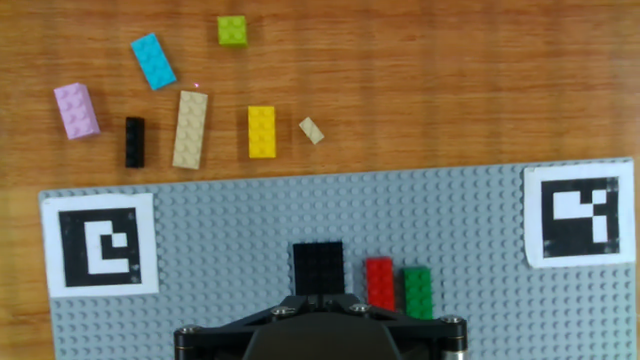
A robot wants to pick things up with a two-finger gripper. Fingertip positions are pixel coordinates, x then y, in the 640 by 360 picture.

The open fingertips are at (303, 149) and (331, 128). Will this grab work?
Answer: Yes

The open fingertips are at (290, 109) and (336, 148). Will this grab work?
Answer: Yes

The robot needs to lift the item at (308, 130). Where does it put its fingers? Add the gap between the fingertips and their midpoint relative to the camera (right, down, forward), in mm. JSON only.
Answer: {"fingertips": [[293, 145], [330, 115]], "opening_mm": 30, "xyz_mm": [-8, -35, 287]}

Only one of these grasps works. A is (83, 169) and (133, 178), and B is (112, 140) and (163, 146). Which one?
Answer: B

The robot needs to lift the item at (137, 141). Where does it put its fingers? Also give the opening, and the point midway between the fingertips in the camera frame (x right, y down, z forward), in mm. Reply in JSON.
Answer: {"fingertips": [[114, 141], [162, 144]], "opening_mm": 31, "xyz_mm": [-117, -28, 287]}

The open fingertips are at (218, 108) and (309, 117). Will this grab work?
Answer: No

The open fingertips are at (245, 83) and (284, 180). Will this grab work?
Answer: Yes

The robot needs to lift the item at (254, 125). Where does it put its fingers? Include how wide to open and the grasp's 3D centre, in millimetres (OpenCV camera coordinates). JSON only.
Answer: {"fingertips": [[236, 134], [290, 134]], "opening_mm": 34, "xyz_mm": [-38, -33, 286]}

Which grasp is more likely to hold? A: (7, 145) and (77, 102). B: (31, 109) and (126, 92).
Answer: B

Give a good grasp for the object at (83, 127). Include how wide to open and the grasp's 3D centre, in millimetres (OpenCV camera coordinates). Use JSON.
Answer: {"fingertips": [[51, 119], [111, 105]], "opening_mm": 39, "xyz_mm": [-153, -47, 285]}

